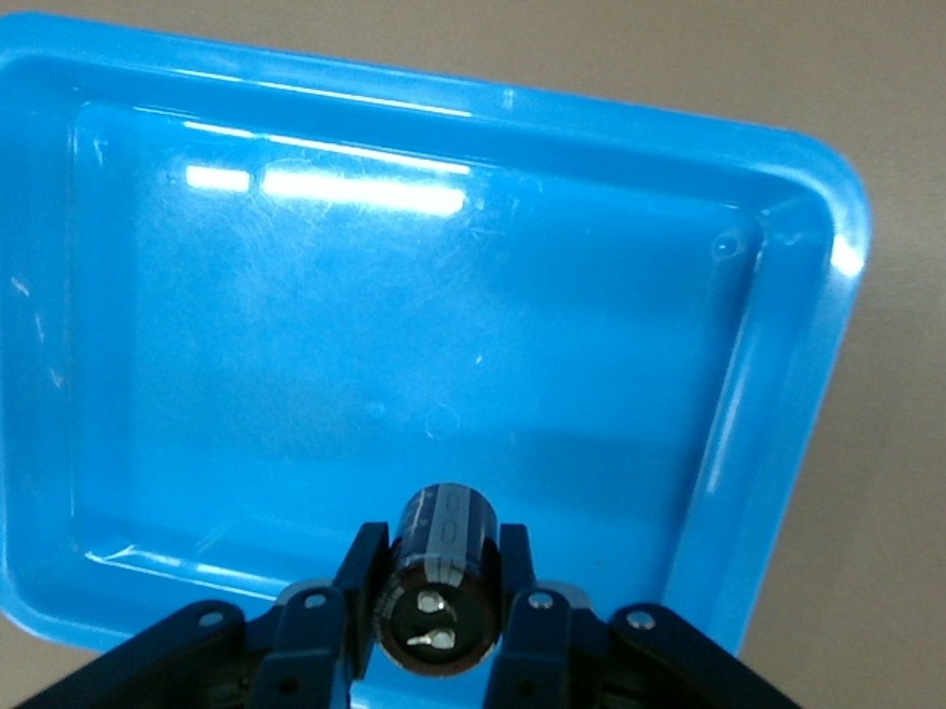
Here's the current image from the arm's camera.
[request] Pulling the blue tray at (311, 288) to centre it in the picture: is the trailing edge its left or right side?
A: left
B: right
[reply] A
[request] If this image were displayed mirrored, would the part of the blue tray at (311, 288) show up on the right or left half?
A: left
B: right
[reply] B
